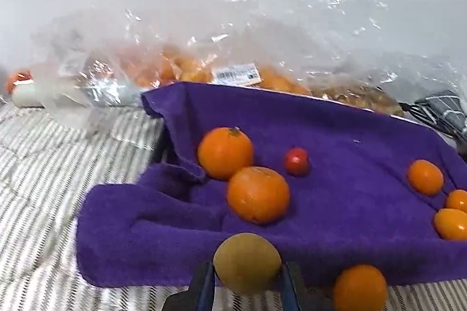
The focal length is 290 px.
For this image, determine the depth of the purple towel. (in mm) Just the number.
226
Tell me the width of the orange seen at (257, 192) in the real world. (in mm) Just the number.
41
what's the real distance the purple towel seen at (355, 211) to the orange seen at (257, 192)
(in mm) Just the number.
94
